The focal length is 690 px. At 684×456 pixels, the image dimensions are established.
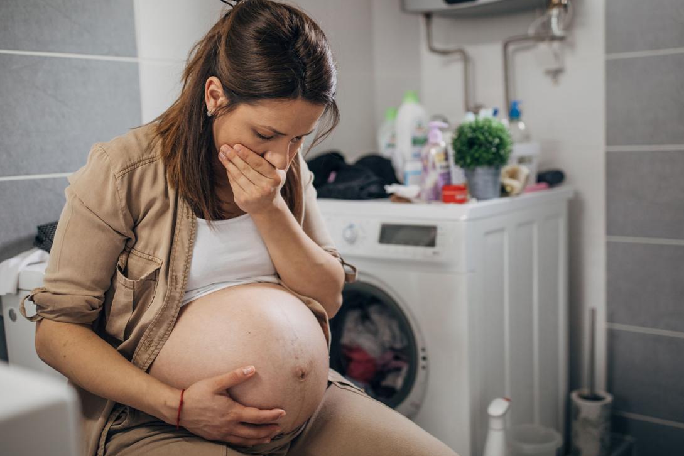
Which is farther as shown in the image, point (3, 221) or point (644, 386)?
point (644, 386)

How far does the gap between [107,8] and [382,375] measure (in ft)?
3.92

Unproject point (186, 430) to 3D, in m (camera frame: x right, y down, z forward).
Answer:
(-0.25, 0.32, 1.10)

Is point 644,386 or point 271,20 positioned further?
point 644,386

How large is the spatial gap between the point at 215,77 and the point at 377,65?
1537 mm

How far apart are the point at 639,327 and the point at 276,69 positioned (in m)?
1.66

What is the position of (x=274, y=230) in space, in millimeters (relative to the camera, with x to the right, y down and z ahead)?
(-119, 4, 1203)

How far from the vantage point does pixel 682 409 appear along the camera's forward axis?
214 cm

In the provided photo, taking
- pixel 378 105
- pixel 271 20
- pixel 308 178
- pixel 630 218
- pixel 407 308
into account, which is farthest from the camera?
pixel 378 105

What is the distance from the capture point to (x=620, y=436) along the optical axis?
2.26 meters

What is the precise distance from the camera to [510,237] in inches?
74.3

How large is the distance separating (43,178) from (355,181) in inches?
32.7

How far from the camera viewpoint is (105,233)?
42.4 inches

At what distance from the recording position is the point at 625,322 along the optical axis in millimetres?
2229

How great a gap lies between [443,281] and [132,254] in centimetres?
84

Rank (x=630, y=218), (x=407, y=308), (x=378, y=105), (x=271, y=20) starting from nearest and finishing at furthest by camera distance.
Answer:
(x=271, y=20), (x=407, y=308), (x=630, y=218), (x=378, y=105)

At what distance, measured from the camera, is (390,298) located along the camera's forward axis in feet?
5.95

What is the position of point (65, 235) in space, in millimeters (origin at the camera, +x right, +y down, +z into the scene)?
(-427, 11, 1066)

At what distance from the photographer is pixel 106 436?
1.10m

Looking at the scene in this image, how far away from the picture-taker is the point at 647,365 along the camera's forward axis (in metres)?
2.19

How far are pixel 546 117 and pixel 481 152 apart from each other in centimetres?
63

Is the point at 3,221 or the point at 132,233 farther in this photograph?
the point at 3,221

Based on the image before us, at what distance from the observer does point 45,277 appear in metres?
1.08
